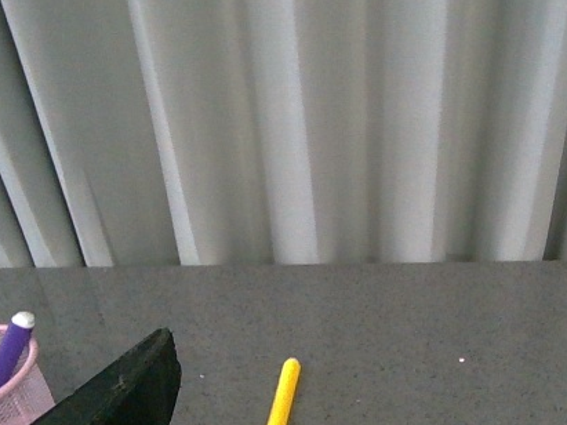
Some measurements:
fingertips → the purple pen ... 0.375 meters
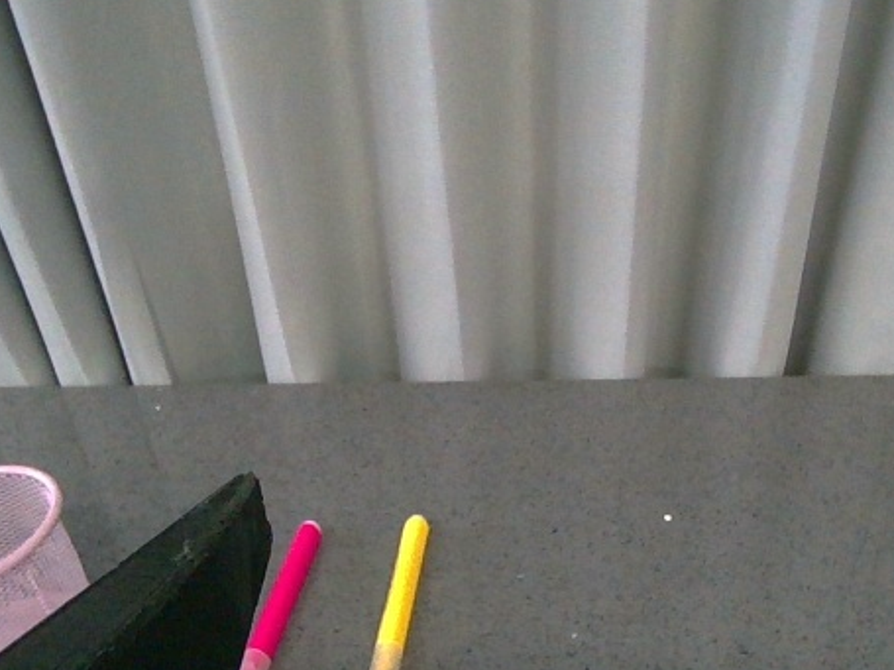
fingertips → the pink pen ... 0.379 meters
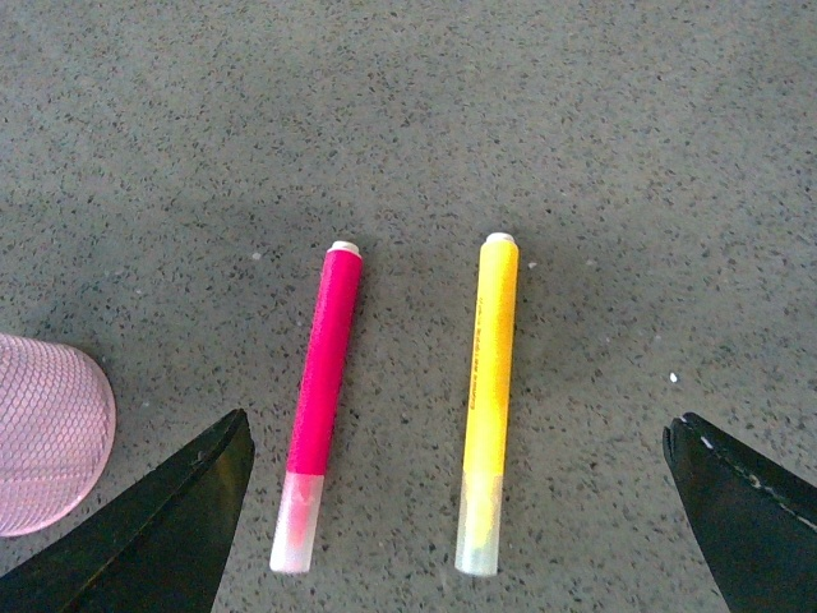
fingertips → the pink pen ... 0.109 meters
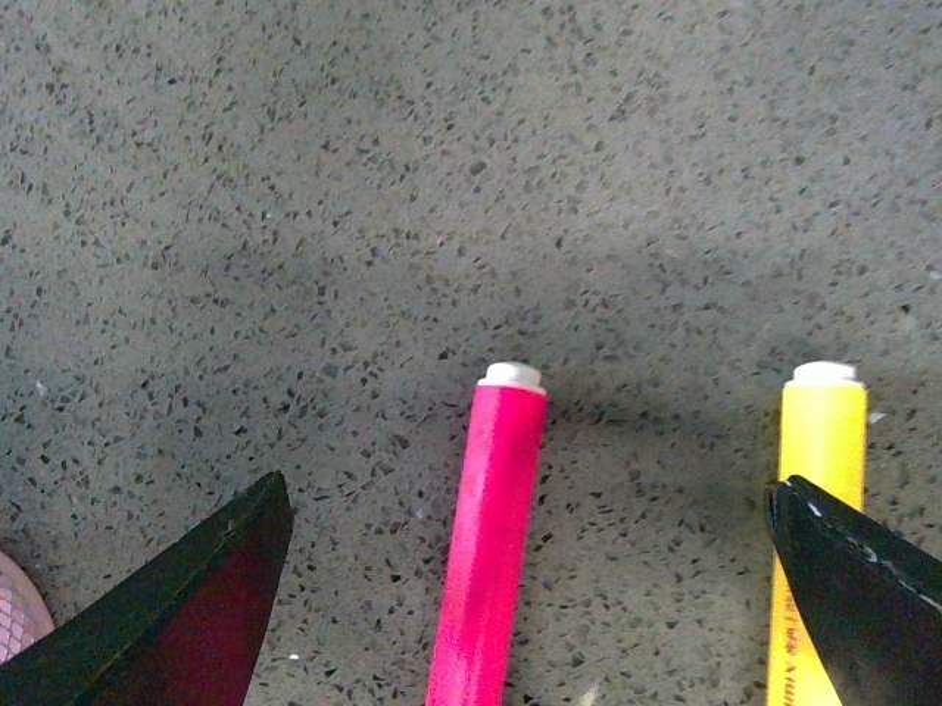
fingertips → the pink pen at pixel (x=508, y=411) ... 0.023 meters
